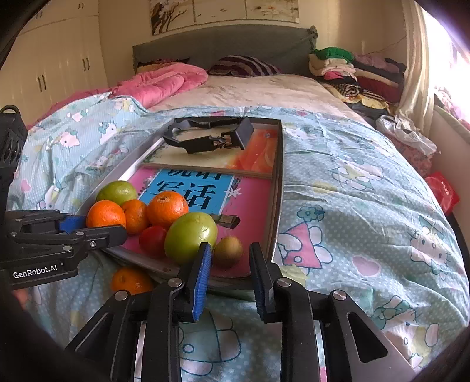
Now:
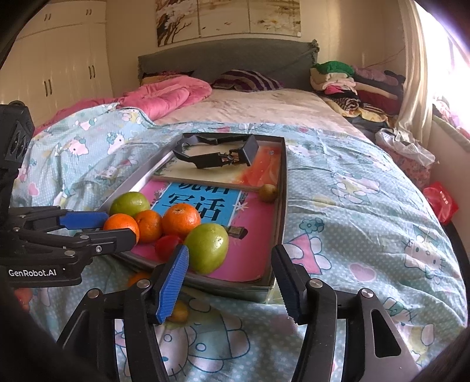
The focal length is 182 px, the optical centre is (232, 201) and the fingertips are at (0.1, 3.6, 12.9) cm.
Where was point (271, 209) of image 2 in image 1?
[266, 195]
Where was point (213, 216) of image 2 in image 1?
[202, 204]
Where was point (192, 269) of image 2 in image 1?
[175, 263]
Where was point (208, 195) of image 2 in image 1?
[198, 181]
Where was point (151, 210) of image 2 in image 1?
[137, 200]
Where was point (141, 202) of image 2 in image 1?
[127, 191]
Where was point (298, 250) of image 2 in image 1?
[296, 241]
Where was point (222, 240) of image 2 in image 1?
[208, 230]
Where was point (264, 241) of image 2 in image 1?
[258, 231]
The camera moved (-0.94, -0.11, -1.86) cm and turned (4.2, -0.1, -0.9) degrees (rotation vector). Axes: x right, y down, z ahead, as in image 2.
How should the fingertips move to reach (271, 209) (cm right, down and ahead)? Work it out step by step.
In image 1: (266, 195)
Lens distortion: small
With the camera's turn undone = (266, 195) rotated by (-4.2, 0.1, 0.9) degrees = (266, 209)
Disparity in x = 266 - 271 = -5 px, too small to triangulate
Estimated depth ≈ 22.4 cm
Right of the camera = (x - centre x) × depth / focal length = (271 - 232) × 22.4 / 182 = 4.8 cm
Down from the camera = (y - centre y) × depth / focal length = (209 - 201) × 22.4 / 182 = 1.0 cm
Offset = (right, down, depth) - fingertips = (4.8, 1.0, 22.4) - (0.1, 3.6, 12.9) = (4.7, -2.6, 9.5) cm
Between the fingers? no
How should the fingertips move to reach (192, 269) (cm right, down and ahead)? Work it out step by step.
In image 1: (175, 263)
Lens distortion: too large to triangulate
Estimated depth ≈ 14.5 cm
Right of the camera ≈ -3.4 cm
Down from the camera ≈ 5.8 cm
Offset = (right, down, depth) - fingertips = (-3.4, 5.8, 14.5) - (0.1, 3.6, 12.9) = (-3.5, 2.2, 1.6) cm
Between the fingers? no
